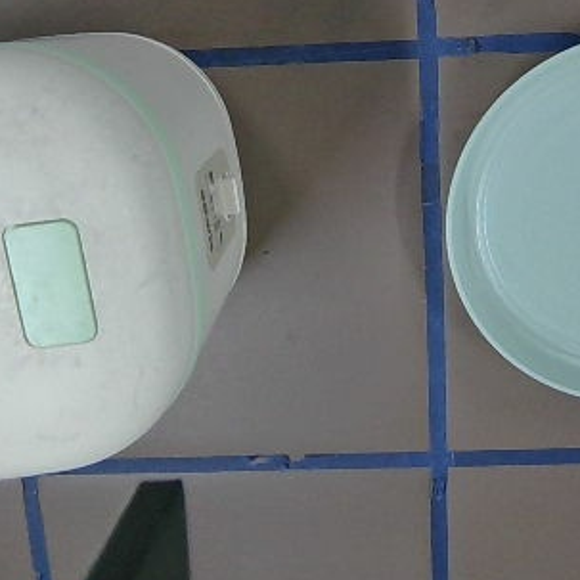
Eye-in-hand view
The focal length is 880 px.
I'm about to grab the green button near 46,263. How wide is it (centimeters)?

2.6 cm

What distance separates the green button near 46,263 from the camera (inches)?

12.1 in

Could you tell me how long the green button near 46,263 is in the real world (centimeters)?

4.5 cm

